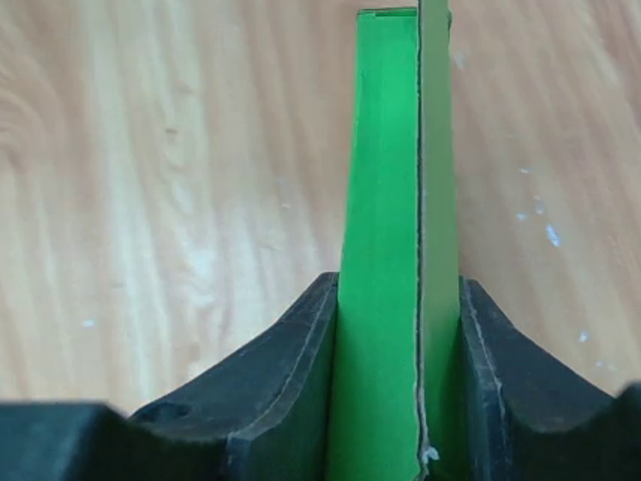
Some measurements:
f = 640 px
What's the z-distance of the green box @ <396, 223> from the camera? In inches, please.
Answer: 4.9
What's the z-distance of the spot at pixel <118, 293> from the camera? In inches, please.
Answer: 9.7
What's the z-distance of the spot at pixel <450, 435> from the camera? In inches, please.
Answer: 4.0
